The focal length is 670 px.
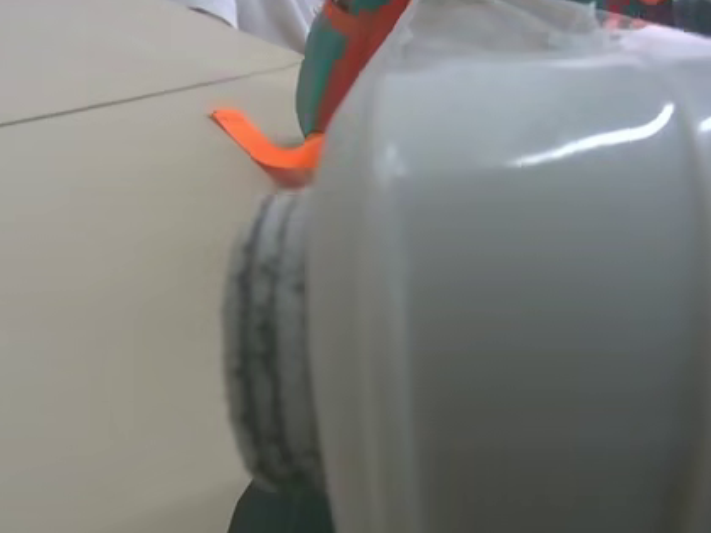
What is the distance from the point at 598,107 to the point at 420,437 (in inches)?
1.37

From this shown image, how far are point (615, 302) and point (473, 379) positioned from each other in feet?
0.043

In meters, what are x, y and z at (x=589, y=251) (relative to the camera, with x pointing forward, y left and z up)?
(0.053, -0.019, 0.001)

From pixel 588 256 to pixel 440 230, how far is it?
0.48 inches

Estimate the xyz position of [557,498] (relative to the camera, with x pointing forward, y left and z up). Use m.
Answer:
(0.050, -0.016, -0.018)

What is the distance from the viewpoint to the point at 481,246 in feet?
0.179

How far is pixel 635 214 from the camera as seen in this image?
5.4 cm

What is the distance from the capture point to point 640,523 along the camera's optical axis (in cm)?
5.0

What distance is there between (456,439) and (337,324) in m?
0.013

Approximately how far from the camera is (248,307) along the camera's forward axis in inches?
2.05

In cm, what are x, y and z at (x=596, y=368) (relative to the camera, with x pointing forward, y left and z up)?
(5.1, -1.9, -0.8)

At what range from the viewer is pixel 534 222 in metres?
0.055

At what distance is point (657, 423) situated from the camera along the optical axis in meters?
0.050

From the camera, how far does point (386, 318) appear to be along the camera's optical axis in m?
0.053

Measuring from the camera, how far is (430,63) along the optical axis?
7.1 cm

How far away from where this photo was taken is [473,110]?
0.063 m

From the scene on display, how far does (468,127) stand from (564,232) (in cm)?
1.4
